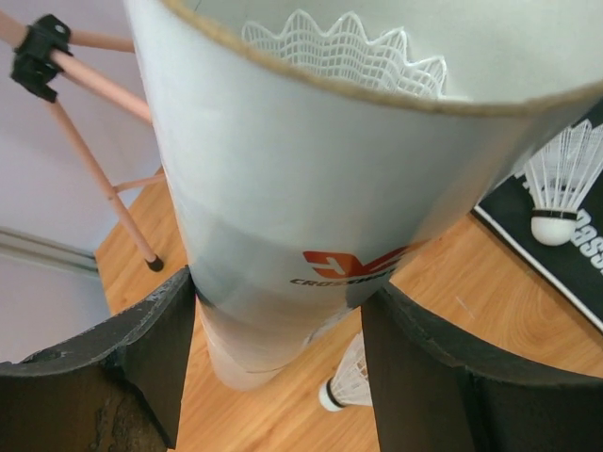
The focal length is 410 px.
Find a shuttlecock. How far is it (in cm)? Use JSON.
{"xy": [563, 169], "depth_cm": 26.3}
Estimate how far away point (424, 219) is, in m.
0.07
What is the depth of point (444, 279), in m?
0.34
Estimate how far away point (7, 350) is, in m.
0.51
